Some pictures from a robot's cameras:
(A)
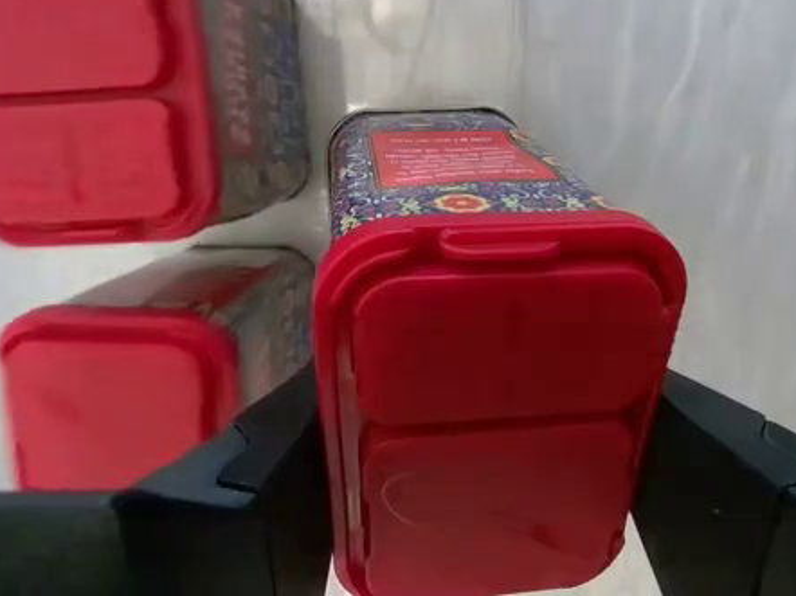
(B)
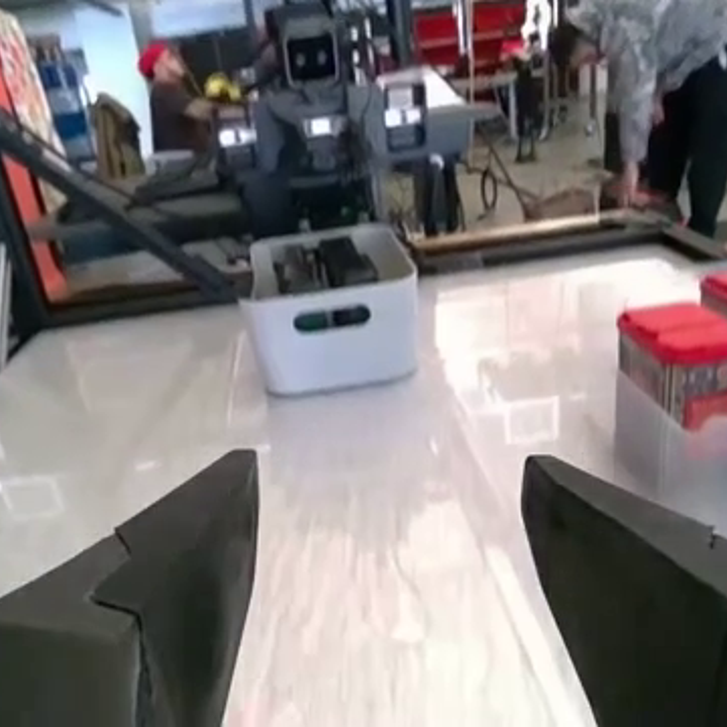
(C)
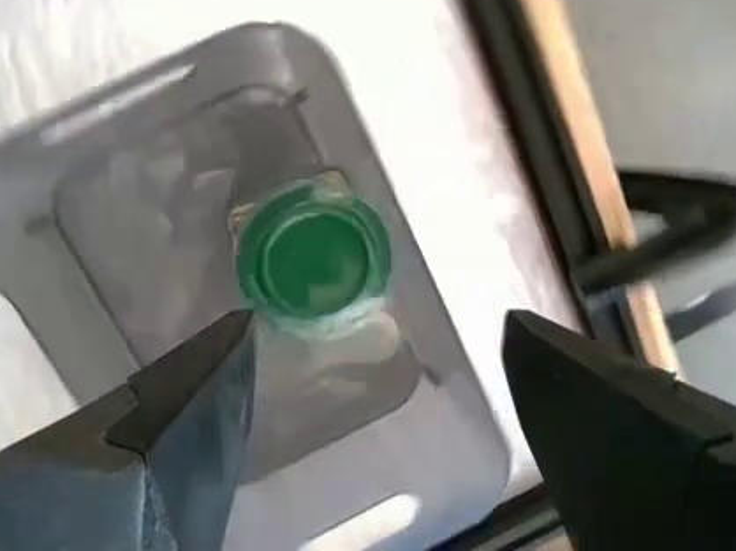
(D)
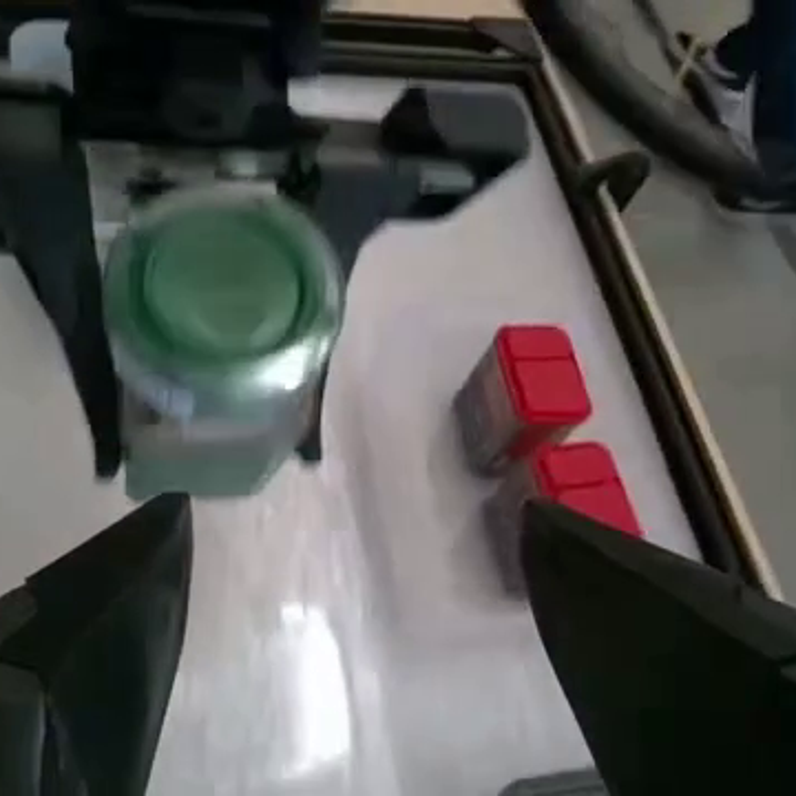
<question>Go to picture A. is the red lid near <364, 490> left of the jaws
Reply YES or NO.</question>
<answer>YES</answer>
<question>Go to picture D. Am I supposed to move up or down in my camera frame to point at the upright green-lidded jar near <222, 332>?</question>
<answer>up</answer>
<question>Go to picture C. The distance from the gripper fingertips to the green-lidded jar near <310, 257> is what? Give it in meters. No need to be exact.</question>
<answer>~0.05 m</answer>
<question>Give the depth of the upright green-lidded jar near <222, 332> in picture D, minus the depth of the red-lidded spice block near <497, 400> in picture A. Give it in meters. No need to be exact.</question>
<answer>0.06 m</answer>
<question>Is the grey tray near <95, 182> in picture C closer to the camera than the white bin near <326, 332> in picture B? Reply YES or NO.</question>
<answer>YES</answer>
